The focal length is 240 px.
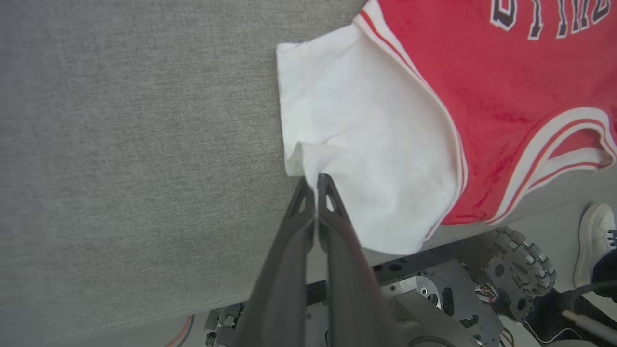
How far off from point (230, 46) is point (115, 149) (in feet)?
0.26

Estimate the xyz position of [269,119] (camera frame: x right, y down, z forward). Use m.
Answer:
(-0.022, -0.027, 0.135)

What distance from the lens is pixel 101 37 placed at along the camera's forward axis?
111 millimetres

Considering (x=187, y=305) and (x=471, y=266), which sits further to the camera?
(x=471, y=266)

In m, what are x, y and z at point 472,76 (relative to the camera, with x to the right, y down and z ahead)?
(0.112, -0.061, 0.157)

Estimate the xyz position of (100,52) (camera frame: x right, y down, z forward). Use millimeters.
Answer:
(-102, -56, 111)

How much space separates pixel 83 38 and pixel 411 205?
199 mm

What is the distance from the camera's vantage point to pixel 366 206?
138 mm

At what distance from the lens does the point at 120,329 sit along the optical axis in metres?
0.14

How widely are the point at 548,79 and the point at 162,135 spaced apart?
0.902 ft

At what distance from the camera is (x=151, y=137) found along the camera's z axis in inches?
4.80

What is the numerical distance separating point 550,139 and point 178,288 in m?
0.29

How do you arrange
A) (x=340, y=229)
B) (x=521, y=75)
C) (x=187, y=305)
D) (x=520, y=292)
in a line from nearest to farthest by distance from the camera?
1. (x=340, y=229)
2. (x=187, y=305)
3. (x=521, y=75)
4. (x=520, y=292)

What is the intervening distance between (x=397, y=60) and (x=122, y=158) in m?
0.16

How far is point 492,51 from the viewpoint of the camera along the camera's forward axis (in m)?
0.16

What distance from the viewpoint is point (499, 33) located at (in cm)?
15.8

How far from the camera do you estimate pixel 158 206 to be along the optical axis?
0.422 feet

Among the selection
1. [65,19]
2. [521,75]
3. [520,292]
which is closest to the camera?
[65,19]

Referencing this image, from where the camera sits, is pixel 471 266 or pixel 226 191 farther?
pixel 471 266

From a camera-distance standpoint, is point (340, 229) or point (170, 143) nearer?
point (340, 229)

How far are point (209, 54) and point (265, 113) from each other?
0.04 meters

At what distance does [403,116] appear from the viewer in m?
0.15

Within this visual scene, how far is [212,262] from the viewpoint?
143 mm
